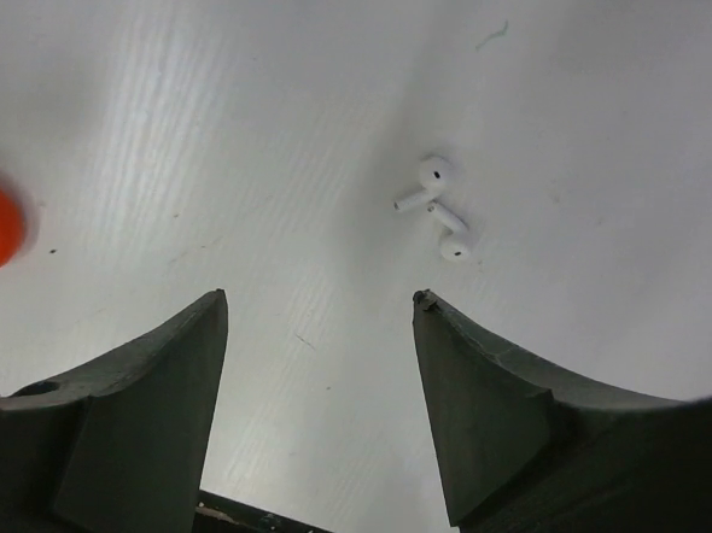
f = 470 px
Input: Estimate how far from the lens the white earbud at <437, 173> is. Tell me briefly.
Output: Around 223 millimeters.
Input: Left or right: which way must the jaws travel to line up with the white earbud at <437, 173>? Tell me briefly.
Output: Hmm, right.
